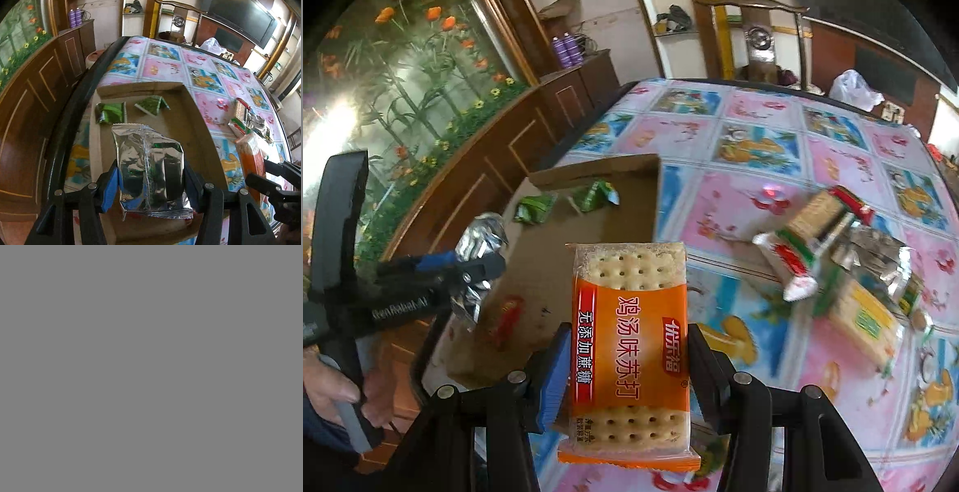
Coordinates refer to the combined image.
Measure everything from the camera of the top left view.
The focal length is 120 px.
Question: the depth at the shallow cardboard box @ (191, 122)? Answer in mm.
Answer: 259mm.

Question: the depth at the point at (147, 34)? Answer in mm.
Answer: 1181mm.

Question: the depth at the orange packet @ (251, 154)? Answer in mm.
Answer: 107mm.

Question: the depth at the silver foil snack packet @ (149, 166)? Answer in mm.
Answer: 99mm.

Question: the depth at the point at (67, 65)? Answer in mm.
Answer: 974mm.

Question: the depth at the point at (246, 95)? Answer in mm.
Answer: 388mm.

